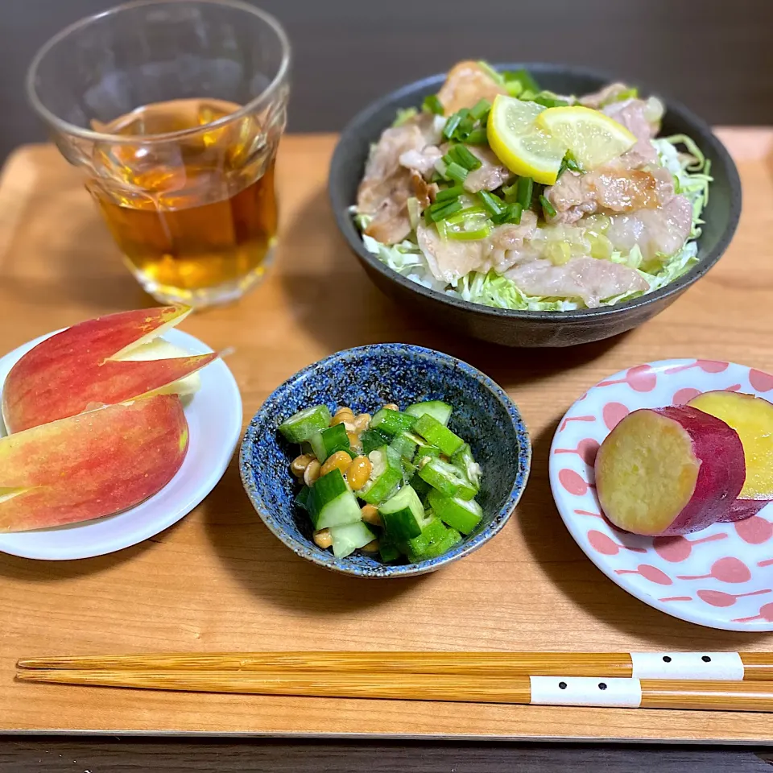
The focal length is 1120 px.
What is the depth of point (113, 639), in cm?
37.3
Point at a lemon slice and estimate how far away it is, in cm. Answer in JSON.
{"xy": [587, 134], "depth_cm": 42.5}
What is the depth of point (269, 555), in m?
0.390
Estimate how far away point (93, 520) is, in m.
0.382
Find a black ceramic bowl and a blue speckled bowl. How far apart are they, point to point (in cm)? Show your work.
Black ceramic bowl: at (532, 321), depth ≈ 40.0 cm
Blue speckled bowl: at (369, 394), depth ≈ 41.4 cm
Gap in the image plane ≈ 6.4 cm
Depth gap = 41.4 - 40.0 = 1.4 cm
Straight-line distance = √(gap in the image plane² + depth gap²) = √(6.4² + 1.4²) = 6.6 cm
